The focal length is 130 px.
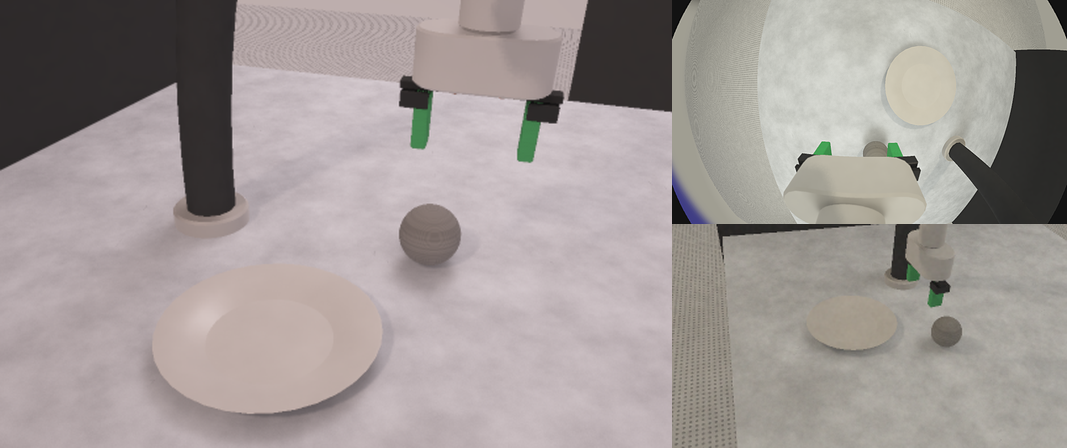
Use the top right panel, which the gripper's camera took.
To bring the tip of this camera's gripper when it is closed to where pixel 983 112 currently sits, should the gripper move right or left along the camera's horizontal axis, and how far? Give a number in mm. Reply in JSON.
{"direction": "right", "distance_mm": 417}

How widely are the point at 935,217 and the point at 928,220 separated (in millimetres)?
37

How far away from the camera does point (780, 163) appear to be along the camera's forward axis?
14.31 inches

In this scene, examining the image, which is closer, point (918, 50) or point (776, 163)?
point (918, 50)

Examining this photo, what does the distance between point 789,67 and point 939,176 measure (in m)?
0.600

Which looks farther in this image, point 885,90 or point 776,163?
point 776,163

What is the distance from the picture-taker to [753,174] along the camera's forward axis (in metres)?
1.127

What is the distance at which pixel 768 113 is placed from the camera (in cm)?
31.7

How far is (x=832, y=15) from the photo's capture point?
260mm

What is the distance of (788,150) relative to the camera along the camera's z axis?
1.145 feet

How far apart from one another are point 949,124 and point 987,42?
33.4cm

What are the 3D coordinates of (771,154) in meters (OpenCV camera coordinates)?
(-0.343, 0.150, 0.354)

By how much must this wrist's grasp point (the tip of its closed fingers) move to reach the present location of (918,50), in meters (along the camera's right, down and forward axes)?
(0.133, -0.197, 0.116)

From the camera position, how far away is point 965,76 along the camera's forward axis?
1.014 feet

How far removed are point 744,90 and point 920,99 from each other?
1.479 metres

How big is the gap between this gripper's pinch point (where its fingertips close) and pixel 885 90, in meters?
0.176

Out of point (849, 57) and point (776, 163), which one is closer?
point (849, 57)

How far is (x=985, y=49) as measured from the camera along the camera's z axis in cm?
28.5

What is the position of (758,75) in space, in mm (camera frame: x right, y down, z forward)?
(-338, -111, 286)

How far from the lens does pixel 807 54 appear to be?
0.284 m

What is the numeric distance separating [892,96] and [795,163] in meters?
0.368

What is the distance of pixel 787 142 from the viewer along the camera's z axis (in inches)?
13.50

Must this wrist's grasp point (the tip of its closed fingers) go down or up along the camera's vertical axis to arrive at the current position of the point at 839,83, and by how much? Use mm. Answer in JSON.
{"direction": "up", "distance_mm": 117}

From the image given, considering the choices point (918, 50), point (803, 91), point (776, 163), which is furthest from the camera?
point (776, 163)

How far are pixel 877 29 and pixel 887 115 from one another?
21.7 centimetres

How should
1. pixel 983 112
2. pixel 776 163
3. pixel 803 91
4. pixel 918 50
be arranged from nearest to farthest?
pixel 918 50, pixel 803 91, pixel 983 112, pixel 776 163

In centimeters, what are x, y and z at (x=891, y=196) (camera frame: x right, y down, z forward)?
(1.2, 4.7, 6.2)
